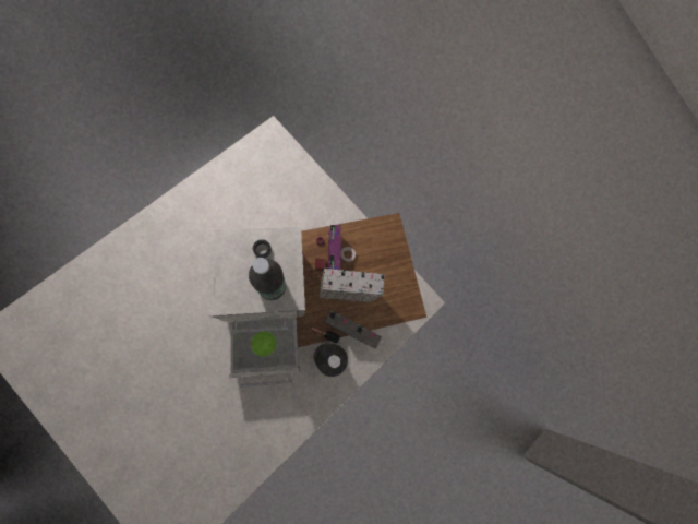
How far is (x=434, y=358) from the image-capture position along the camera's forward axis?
6.376 feet

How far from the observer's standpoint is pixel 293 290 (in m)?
1.043

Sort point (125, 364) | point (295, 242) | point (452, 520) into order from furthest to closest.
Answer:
point (452, 520), point (125, 364), point (295, 242)

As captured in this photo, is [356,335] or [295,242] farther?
[356,335]

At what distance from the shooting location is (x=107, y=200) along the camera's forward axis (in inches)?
74.93

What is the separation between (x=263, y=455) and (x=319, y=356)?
424 millimetres

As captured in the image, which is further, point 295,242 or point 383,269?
point 383,269

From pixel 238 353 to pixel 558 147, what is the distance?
215.6cm

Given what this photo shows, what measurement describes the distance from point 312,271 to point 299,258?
0.274 metres

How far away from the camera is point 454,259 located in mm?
2064

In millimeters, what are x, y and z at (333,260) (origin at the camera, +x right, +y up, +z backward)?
(-52, 5, -1252)

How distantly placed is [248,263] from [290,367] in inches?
13.76

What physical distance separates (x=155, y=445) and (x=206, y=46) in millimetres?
2022

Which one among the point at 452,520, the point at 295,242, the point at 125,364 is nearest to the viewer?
the point at 295,242

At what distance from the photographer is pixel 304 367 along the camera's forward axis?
126.7cm

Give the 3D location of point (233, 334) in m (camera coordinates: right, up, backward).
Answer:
(-0.352, -0.222, -1.174)

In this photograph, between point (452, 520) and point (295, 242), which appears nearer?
point (295, 242)

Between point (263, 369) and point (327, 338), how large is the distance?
234 mm

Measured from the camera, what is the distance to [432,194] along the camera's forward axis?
6.970 feet

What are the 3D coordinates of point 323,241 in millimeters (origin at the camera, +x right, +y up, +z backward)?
(-90, 71, -1345)

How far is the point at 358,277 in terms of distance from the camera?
44.43 inches

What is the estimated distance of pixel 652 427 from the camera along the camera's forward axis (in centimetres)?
201.0

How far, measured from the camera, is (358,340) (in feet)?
4.216
